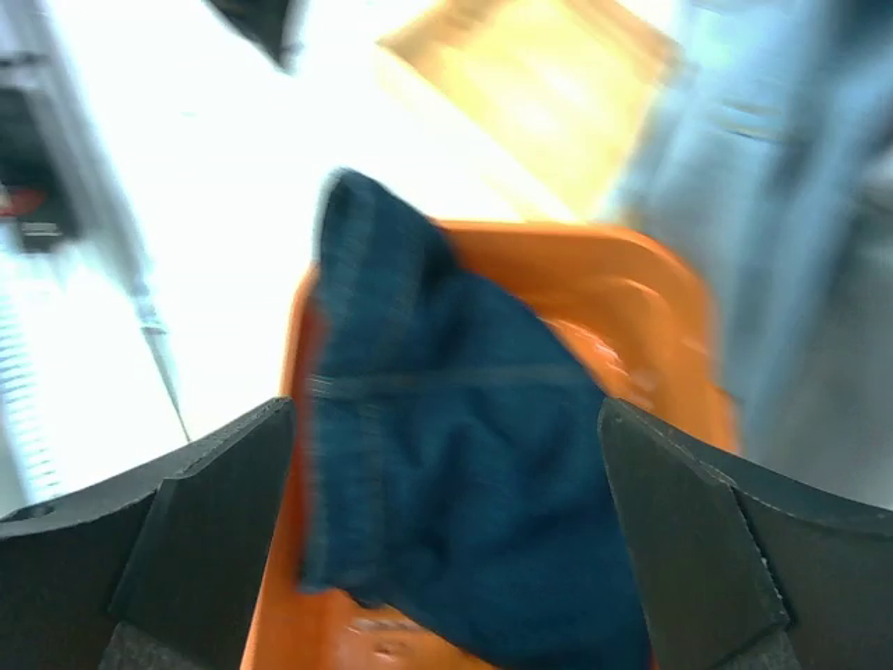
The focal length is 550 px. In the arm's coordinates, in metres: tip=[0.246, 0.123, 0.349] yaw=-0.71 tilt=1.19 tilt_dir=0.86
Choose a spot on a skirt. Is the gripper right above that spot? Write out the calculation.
Skirt: at (461, 489)
Going straight down, the gripper lands at: (445, 474)
Gap right in the image ~ 0.010 m
Gap up in the image ~ -0.009 m
Image right, in the arm's axes = (cos(yaw), sin(yaw)) = (cos(-0.71), sin(-0.71)) = (0.758, -0.652)
Image up, in the arm's axes = (-sin(yaw), cos(yaw)) = (0.652, 0.758)
Move = gap right * image right + gap up * image up = 0.010 * (0.758, -0.652) + (-0.009) * (0.652, 0.758) = (0.002, -0.013) m
Target = tip + move = (0.246, 0.123) + (0.002, -0.013) = (0.248, 0.110) m
Distance to move = sqrt(0.002**2 + (-0.013)**2) = 0.013 m
Lined up (within 0.02 m)? 0.013 < 0.02, so yes
